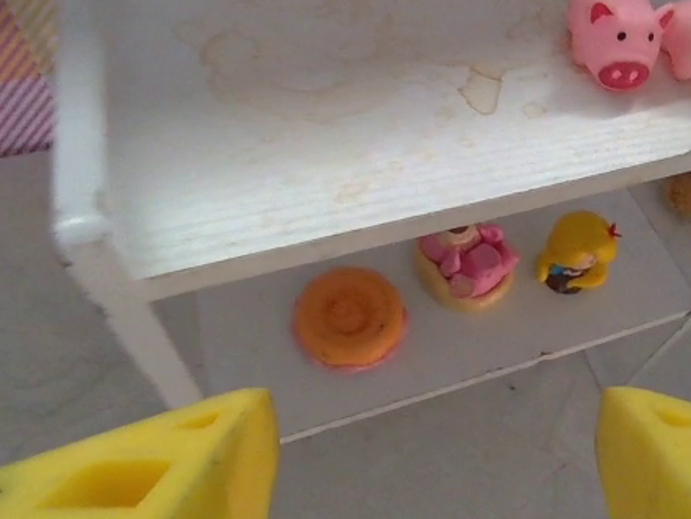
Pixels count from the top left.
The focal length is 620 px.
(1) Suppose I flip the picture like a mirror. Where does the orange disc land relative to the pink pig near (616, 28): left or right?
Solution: right
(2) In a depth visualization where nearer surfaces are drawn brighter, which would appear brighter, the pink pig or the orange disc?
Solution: the pink pig
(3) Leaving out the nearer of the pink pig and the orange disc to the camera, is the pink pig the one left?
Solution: no
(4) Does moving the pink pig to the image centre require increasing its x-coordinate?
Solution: no
